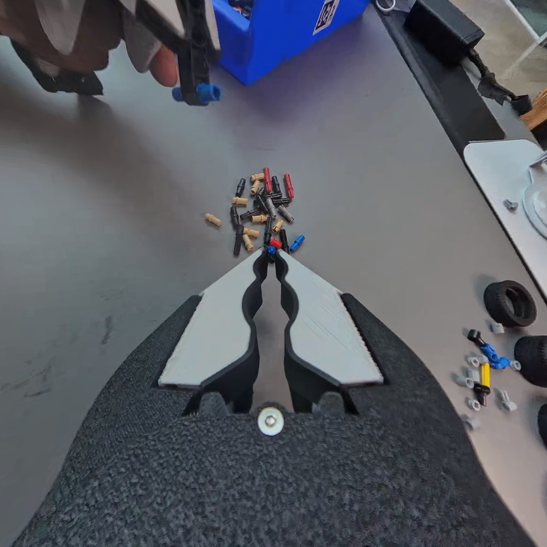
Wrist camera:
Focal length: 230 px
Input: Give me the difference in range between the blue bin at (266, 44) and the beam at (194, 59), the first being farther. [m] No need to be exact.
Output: Relative to the camera, the blue bin at (266, 44) is deeper than the beam at (194, 59) by 0.12 metres.
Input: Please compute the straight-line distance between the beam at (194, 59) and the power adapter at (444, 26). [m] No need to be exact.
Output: The direct distance between the beam at (194, 59) and the power adapter at (444, 26) works out to 0.46 metres.
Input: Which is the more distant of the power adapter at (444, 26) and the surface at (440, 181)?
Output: Of the power adapter at (444, 26) and the surface at (440, 181), the camera is farther from the power adapter at (444, 26).
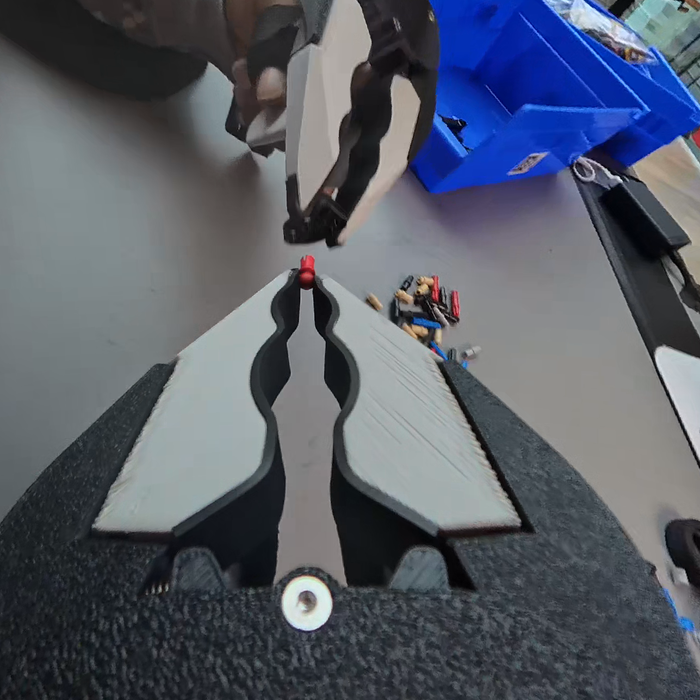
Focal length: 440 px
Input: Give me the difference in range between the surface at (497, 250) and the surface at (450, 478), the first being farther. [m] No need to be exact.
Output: Relative to the camera, the surface at (497, 250) is deeper than the surface at (450, 478) by 0.33 metres.
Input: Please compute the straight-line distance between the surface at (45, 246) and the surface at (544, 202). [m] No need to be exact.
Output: The direct distance between the surface at (45, 246) and the surface at (544, 202) works out to 0.49 metres.
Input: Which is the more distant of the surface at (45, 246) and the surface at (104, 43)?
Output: Of the surface at (45, 246) and the surface at (104, 43), the camera is farther from the surface at (104, 43).
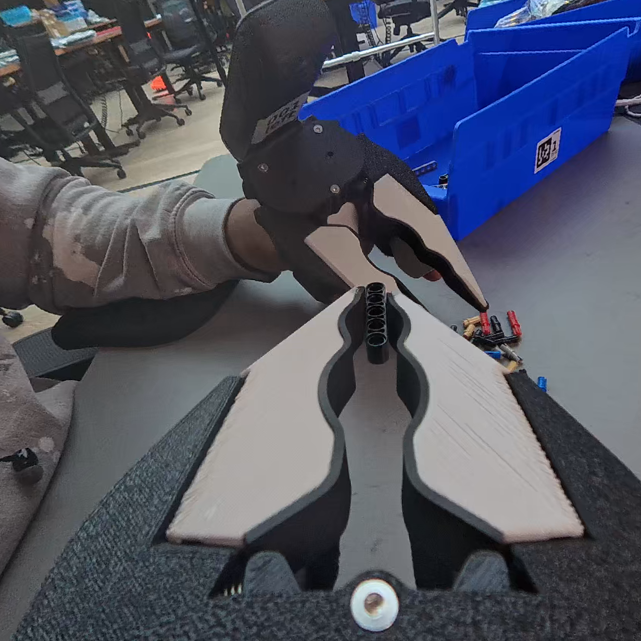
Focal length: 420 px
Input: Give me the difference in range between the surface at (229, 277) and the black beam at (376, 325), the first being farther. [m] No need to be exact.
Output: Relative to the camera, the surface at (229, 277) is deeper than the black beam at (376, 325) by 0.23 metres.
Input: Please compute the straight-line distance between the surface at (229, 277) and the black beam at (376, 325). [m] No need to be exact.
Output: The direct distance between the surface at (229, 277) and the black beam at (376, 325) works out to 0.25 metres.
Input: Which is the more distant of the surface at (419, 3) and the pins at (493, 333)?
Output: Of the surface at (419, 3) and the pins at (493, 333), the camera is farther from the surface at (419, 3).
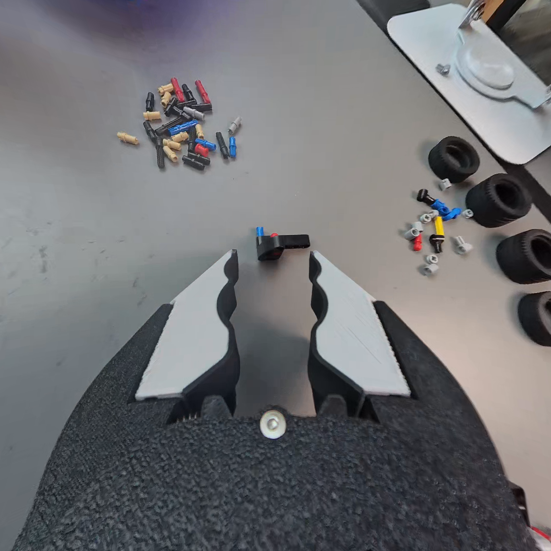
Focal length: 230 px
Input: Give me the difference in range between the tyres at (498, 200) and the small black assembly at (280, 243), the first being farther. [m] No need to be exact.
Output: Relative to the camera, the tyres at (498, 200) is deeper than the small black assembly at (280, 243) by 0.05 metres.
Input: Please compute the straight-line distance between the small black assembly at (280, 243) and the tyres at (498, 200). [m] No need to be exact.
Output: The direct distance between the small black assembly at (280, 243) and the tyres at (498, 200) works out to 0.19 metres.
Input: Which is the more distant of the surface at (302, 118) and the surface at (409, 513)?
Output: Of the surface at (302, 118) and the surface at (409, 513), the camera is farther from the surface at (302, 118).
